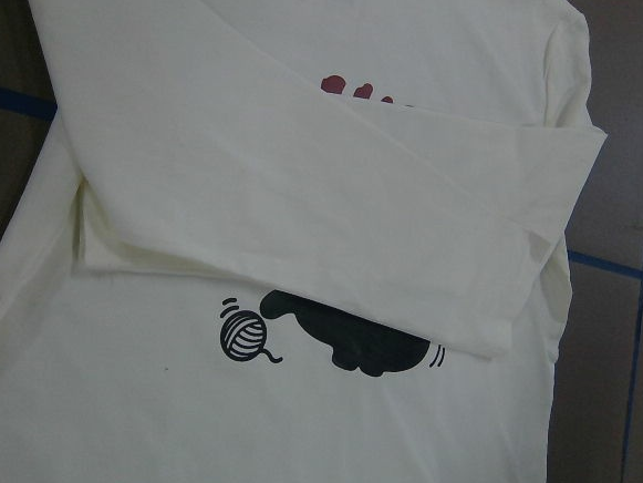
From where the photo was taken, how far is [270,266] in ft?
1.08

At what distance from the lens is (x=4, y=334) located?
0.25 m

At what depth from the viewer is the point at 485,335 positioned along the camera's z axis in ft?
1.40

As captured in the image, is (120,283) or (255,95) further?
(255,95)

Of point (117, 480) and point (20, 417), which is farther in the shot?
point (117, 480)

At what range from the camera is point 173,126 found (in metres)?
0.30

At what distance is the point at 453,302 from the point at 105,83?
0.951 feet

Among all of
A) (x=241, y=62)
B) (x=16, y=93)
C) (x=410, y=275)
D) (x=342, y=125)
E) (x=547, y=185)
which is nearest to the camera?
(x=16, y=93)

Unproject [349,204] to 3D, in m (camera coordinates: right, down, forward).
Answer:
(0.019, -0.026, 0.361)

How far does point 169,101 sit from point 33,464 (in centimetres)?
20.4

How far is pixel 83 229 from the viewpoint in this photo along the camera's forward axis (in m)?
0.27

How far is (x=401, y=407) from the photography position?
385 millimetres

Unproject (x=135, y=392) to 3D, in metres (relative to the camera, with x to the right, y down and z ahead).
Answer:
(-0.103, 0.084, 0.286)

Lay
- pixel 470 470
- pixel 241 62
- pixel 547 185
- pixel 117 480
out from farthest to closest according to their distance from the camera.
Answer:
pixel 547 185, pixel 470 470, pixel 241 62, pixel 117 480

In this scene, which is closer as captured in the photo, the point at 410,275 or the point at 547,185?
the point at 410,275

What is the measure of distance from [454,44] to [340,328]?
9.67 inches

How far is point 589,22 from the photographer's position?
1.713ft

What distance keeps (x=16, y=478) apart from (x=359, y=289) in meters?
0.23

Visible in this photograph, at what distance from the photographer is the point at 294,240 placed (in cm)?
33.8

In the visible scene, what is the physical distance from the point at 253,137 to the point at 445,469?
0.30 metres

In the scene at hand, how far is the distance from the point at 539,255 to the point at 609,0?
11.94 inches

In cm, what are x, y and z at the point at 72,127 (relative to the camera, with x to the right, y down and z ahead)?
(-12.6, -5.7, 26.3)

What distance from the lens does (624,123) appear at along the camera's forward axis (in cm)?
56.0
